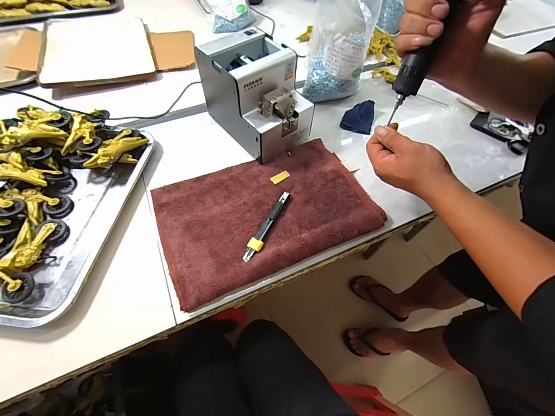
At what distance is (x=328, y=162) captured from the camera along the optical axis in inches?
18.98

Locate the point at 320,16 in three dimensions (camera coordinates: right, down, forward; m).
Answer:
(0.080, -0.351, 0.470)

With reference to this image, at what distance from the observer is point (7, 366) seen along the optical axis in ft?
1.010

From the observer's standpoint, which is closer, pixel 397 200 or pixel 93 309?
pixel 93 309

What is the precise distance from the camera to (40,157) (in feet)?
1.409

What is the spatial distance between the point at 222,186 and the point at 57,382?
0.333 meters

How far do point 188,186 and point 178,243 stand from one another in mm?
108

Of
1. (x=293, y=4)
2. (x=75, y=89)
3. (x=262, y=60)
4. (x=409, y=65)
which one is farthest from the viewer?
(x=293, y=4)

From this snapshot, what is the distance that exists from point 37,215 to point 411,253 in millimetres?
1389

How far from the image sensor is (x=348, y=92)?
22.29 inches

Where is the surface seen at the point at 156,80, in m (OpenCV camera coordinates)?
(-0.292, -0.308, 0.618)

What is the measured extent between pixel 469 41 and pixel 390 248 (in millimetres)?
1174

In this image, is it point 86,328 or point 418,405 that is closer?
point 86,328

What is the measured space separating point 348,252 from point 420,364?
835 millimetres

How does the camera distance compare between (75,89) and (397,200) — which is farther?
(75,89)

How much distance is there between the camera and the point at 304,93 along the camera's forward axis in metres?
0.572

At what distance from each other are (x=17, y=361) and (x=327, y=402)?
0.439m

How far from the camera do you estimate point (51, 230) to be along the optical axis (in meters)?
0.383

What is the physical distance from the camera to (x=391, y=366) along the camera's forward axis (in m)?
0.951

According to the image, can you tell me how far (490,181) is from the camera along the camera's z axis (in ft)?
1.581

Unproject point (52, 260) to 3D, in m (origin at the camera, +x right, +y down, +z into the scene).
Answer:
(-0.328, 0.077, 0.374)

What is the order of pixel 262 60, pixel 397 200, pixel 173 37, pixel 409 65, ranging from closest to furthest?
pixel 409 65 → pixel 262 60 → pixel 397 200 → pixel 173 37

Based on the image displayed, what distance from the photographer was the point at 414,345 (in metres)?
0.826
